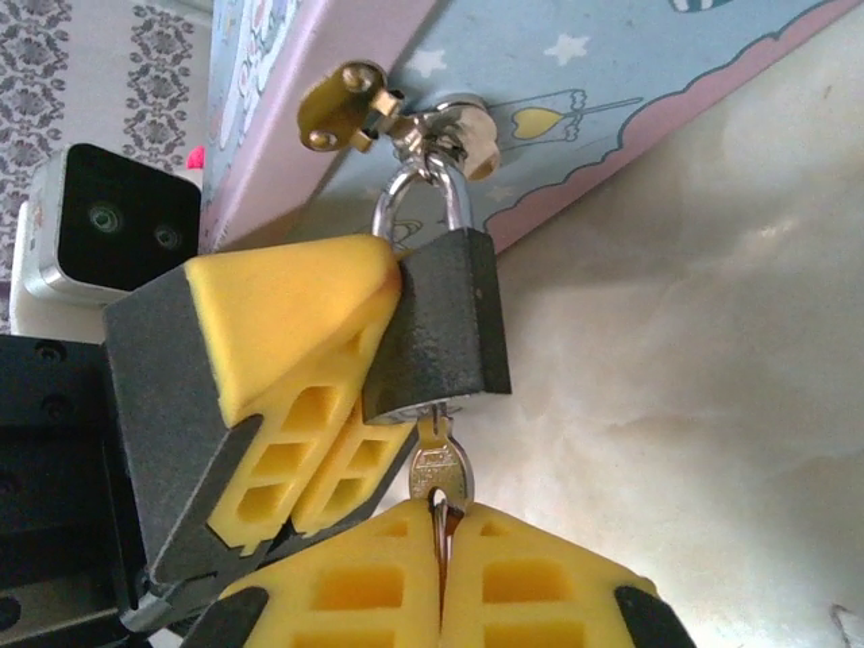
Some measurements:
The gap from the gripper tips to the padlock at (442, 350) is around 1.3 inches.
